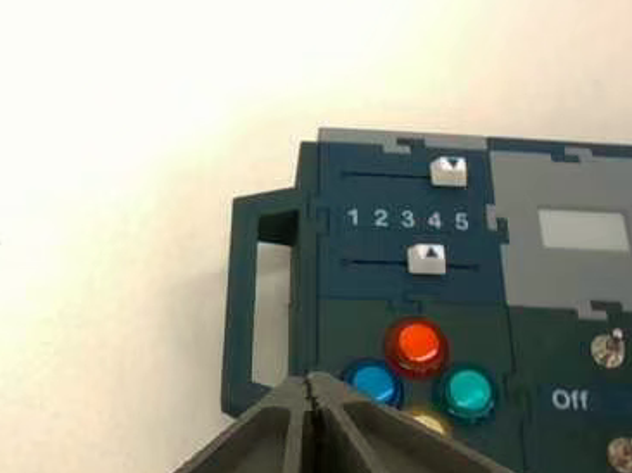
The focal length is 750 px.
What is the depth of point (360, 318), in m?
0.385
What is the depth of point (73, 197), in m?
0.511
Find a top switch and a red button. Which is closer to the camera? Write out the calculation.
Top switch: at (446, 168), depth ≈ 41.0 cm
Red button: at (415, 346), depth ≈ 37.0 cm
Depths: 37.0 < 41.0
Closer: red button
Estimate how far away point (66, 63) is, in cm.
56.4
